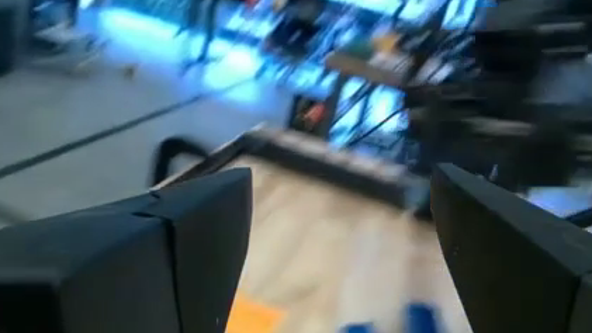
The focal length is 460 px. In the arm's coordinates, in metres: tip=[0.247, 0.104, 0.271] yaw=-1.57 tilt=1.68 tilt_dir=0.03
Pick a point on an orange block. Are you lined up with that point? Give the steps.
Orange block: at (256, 319)
Where the gripper would land if it went straight down: below the image
Offset right in the image ≈ 0.007 m
Offset up in the image ≈ 0.286 m
Image right, in the arm's axes = (cos(yaw), sin(yaw)) = (cos(-1.57), sin(-1.57)) = (0.001, -1.000)
Image up, in the arm's axes = (-sin(yaw), cos(yaw)) = (1.000, 0.001)
Move = offset right · image right + offset up · image up = 0.007 · (0.001, -1.000) + 0.286 · (1.000, 0.001) = (0.286, -0.007) m
New position = tip + move = (0.247, 0.104) + (0.286, -0.007) = (0.533, 0.097) m
Length of the move = √(0.286² + (-0.007)²) = 0.286 m
Lined up (within 0.02 m)? 0.286 ≥ 0.02, so no
